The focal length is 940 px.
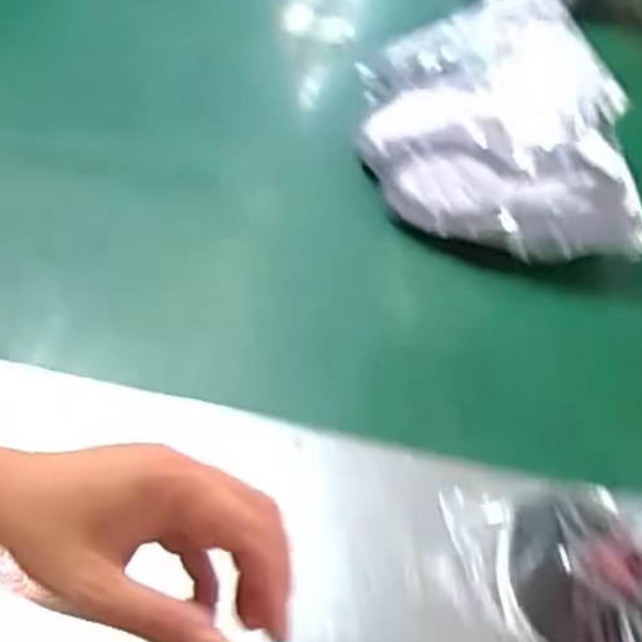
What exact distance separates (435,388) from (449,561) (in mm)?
194

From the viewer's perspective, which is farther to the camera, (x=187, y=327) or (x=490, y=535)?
(x=187, y=327)

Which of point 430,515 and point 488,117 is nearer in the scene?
point 430,515

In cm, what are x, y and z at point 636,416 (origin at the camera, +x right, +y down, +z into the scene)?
(22.5, 6.9, 67.7)

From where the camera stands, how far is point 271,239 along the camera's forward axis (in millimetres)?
776

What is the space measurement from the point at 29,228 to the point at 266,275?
0.190 m

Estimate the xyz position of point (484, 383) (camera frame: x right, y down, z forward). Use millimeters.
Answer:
(122, 47, 705)

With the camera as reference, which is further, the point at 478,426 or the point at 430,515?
the point at 478,426

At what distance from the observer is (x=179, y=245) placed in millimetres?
754

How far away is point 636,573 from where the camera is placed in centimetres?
45.0

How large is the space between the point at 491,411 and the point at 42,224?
37.8 cm

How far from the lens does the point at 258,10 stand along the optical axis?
3.498 ft

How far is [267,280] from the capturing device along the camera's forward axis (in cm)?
74.0

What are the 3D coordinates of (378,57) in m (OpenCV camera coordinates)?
(0.057, -0.262, 0.953)

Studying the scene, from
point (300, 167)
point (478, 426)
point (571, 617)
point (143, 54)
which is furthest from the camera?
point (143, 54)

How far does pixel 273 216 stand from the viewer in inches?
31.40

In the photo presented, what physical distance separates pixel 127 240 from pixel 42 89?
246 mm

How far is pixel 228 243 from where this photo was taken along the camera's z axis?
2.516ft

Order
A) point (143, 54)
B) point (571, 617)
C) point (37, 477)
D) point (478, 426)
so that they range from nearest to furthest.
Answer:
point (37, 477), point (571, 617), point (478, 426), point (143, 54)

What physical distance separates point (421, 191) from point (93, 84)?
1.153 feet

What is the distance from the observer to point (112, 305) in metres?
0.702

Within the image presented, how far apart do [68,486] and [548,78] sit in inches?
23.45

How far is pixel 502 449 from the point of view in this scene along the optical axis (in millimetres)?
672
